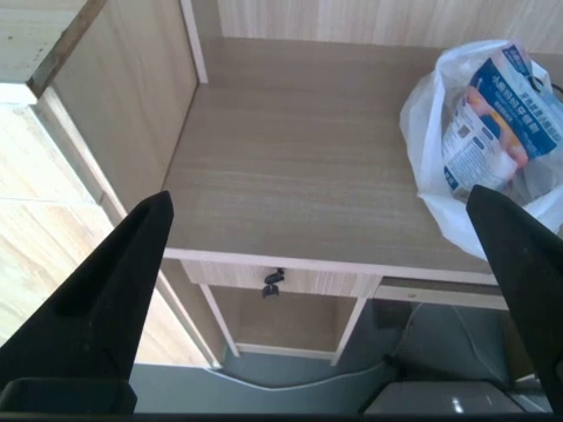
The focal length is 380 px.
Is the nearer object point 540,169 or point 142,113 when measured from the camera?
point 142,113

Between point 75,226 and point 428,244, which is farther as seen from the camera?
point 428,244

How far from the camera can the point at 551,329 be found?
0.09 m

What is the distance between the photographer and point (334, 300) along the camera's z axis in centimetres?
103.6

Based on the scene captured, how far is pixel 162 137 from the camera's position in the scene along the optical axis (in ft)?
1.69

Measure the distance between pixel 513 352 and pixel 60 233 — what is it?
1096 mm

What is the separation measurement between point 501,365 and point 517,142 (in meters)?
0.85

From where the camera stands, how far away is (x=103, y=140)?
370 millimetres

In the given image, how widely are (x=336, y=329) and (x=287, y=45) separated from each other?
2.121ft

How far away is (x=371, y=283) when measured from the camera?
0.54 metres

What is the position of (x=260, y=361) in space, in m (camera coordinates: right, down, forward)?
(-0.057, 0.407, 1.051)

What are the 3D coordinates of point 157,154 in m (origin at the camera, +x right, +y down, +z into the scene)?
(-0.160, -0.073, 0.506)

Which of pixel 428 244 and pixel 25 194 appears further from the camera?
pixel 428 244

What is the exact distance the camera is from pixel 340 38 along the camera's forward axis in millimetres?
714

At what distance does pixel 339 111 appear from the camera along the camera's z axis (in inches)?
24.39

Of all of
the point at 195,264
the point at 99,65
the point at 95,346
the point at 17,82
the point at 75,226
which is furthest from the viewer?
the point at 195,264

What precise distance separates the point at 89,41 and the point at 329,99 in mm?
387

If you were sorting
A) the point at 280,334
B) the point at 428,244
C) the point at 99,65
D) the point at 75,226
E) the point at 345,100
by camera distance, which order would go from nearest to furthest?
the point at 99,65 < the point at 75,226 < the point at 428,244 < the point at 345,100 < the point at 280,334

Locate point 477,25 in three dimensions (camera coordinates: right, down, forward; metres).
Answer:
(0.332, -0.315, 0.669)

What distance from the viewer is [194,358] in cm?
89.9

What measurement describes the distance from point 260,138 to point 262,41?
0.25 m

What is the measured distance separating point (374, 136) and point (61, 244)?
0.45 m

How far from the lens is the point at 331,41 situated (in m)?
0.72
